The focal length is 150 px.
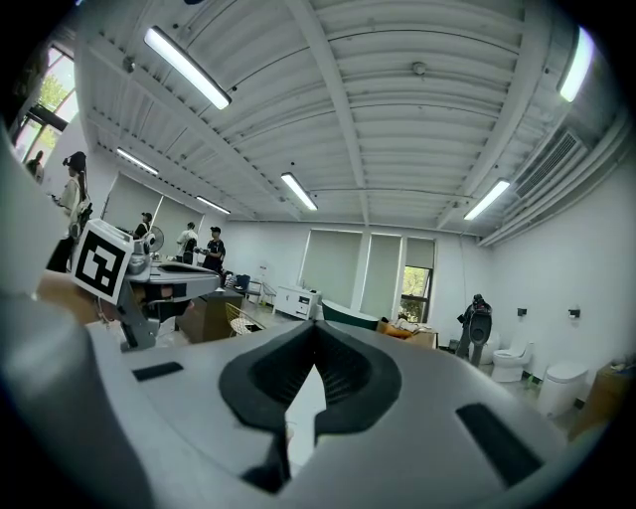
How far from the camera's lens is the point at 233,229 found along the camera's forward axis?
533.7 centimetres

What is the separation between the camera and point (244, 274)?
145.86 inches

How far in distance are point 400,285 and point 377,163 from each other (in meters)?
2.66

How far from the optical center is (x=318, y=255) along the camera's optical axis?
4080mm

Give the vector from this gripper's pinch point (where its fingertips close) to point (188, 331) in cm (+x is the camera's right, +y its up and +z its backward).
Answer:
(-148.0, -89.0, -117.2)

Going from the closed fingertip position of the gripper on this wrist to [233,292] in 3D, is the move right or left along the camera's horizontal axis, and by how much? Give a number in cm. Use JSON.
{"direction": "left", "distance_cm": 103.9}

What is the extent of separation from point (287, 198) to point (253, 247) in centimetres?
225.1

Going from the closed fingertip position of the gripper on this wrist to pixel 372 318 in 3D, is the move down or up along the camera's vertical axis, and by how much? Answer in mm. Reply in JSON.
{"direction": "down", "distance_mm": 1356}

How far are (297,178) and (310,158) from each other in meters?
0.62

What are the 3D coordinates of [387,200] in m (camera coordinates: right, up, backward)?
(1.366, 0.973, -2.712)

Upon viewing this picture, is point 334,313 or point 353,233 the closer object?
point 334,313

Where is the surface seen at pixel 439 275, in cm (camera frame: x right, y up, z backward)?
(277.6, -59.3, -282.9)

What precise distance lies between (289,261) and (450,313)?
425.9cm

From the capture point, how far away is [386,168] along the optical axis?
1.95 metres

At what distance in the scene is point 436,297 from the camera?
2.75m

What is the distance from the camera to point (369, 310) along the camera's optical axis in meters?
3.34

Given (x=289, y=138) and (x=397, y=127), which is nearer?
(x=397, y=127)

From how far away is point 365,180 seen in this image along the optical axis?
92.10 inches

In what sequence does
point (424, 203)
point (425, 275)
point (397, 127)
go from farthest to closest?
point (425, 275) → point (424, 203) → point (397, 127)

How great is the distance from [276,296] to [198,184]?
12.355 feet

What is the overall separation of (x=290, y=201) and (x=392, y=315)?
3668mm

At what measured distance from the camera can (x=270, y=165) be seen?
7.811ft

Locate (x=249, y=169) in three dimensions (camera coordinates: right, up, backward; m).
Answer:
(-1.217, 1.449, -2.382)

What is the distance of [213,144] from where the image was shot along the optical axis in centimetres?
168.2

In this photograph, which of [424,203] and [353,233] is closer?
[424,203]

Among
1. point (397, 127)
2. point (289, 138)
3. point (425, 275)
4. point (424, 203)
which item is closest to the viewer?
point (397, 127)

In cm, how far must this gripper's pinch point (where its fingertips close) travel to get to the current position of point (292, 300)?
359.2
